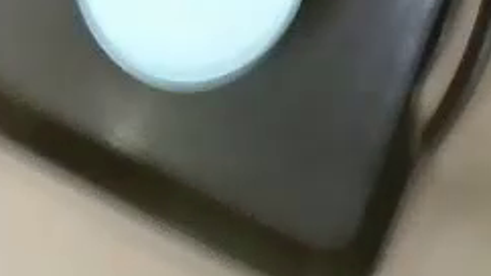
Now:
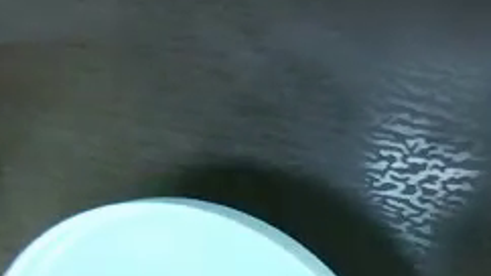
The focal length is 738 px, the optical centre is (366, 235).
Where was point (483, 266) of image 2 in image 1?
out of view
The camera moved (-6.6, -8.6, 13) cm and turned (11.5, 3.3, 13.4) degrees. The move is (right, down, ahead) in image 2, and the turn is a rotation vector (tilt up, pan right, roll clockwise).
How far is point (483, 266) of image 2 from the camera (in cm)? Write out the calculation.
Match in image 1: out of view, so can't triangulate
Depth by eye ≈ 20.3 cm
